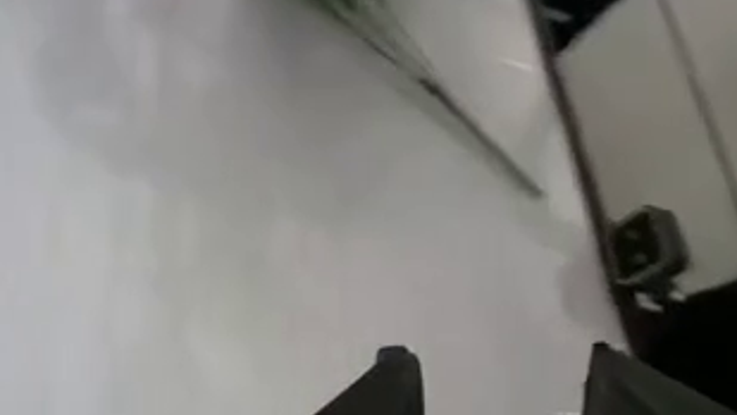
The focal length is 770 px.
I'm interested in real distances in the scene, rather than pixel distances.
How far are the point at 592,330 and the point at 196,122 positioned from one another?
0.274 metres

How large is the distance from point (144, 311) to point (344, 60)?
22.4cm

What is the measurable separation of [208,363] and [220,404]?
19mm

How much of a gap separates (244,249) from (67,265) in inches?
3.29

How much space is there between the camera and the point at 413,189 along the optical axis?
0.474m

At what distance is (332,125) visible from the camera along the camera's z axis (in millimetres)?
469

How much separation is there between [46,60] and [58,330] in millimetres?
141

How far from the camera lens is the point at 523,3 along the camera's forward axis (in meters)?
0.654

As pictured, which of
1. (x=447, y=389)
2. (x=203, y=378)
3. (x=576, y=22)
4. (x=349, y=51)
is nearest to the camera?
(x=203, y=378)

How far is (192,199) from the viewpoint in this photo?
39.4 centimetres

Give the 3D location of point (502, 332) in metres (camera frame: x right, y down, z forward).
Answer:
(0.079, 0.074, 0.448)

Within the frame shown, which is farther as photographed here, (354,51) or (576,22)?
(576,22)

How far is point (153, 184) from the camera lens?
0.387 meters

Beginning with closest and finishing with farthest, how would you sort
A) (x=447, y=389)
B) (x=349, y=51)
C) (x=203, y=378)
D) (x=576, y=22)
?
1. (x=203, y=378)
2. (x=447, y=389)
3. (x=349, y=51)
4. (x=576, y=22)

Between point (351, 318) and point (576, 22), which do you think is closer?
point (351, 318)

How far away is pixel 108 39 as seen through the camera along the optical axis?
1.378ft

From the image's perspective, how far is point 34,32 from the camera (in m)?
0.399

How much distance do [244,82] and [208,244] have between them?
0.368 feet

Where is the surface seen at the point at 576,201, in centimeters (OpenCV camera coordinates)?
(15.1, -0.4, 55.0)

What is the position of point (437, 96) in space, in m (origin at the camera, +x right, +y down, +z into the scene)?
(0.048, -0.075, 0.531)

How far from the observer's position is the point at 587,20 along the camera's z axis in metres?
0.944

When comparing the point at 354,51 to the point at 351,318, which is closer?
the point at 351,318

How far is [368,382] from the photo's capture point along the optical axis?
0.304 feet
